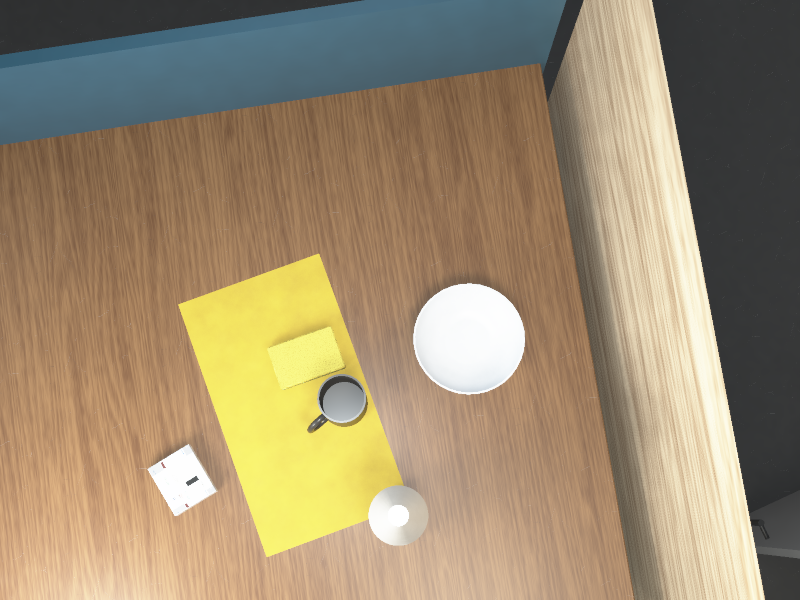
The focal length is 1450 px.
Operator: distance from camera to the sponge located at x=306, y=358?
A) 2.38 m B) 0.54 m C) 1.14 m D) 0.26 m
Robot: A
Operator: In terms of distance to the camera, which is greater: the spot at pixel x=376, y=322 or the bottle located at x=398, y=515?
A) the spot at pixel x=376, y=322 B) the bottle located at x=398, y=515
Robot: A
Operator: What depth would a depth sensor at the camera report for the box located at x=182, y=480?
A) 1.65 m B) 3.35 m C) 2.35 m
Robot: C
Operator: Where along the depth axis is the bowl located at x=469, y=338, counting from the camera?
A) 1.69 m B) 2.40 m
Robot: B
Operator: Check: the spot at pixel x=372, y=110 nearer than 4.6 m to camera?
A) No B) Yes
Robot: B
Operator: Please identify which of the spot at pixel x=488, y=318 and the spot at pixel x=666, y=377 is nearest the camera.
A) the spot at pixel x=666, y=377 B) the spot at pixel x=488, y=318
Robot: A
